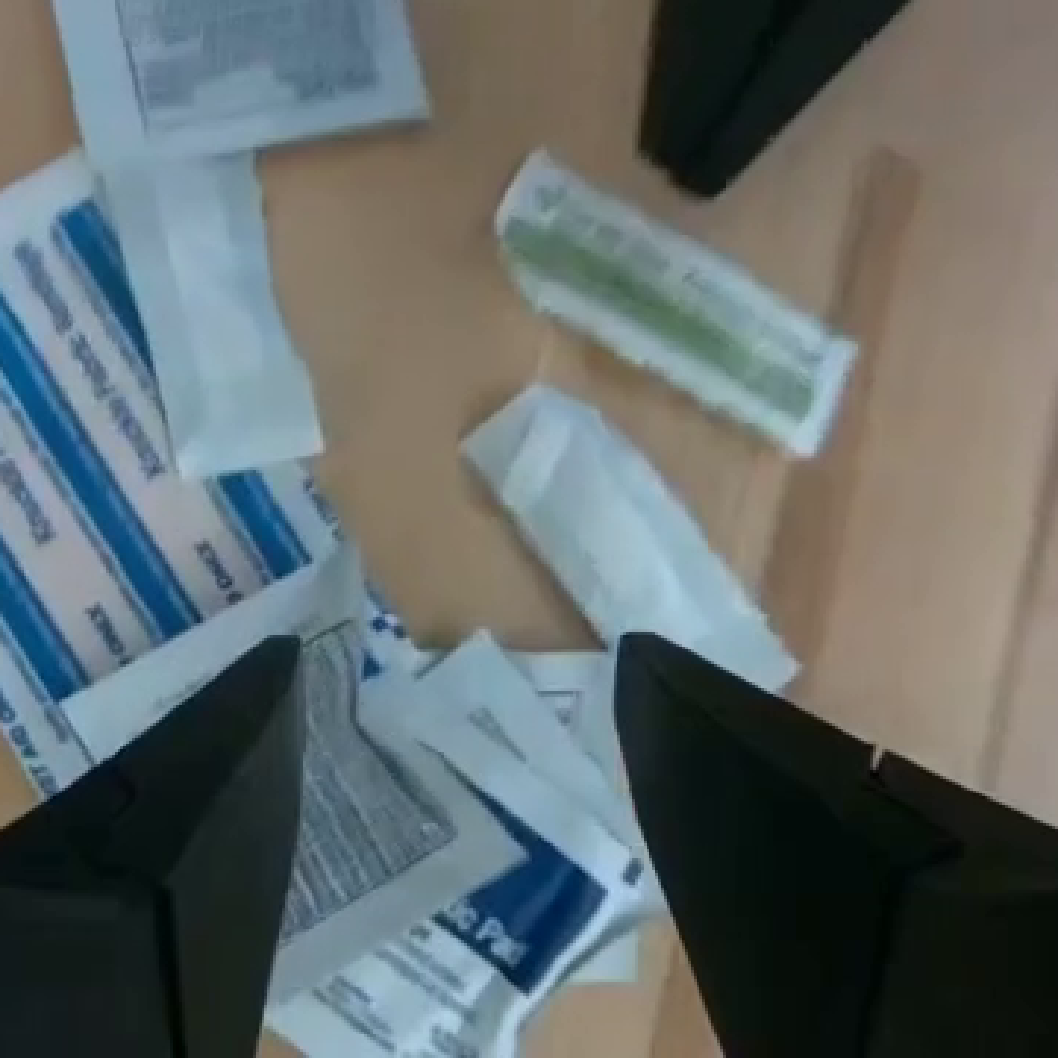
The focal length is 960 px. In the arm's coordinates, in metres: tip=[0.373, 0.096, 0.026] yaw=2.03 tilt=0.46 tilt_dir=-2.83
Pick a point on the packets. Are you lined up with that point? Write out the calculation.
Packets: pixel (342, 592)
Where the gripper would land: (444, 672)
Offset right in the image ≈ -0.015 m
Offset up in the image ≈ 0.011 m
Image right, in the arm's axes = (cos(yaw), sin(yaw)) = (cos(2.03), sin(2.03)) = (-0.443, 0.896)
Image up, in the arm's axes = (-sin(yaw), cos(yaw)) = (-0.896, -0.443)
Move = offset right × image right + offset up × image up = -0.015 × (-0.443, 0.896) + 0.011 × (-0.896, -0.443) = (-0.003, -0.018) m
Goal = tip + move = (0.373, 0.096) + (-0.003, -0.018) = (0.370, 0.078) m
Length of the move = √((-0.003)² + (-0.018)²) = 0.018 m
Lined up (within 0.02 m)? 0.018 < 0.02, so yes
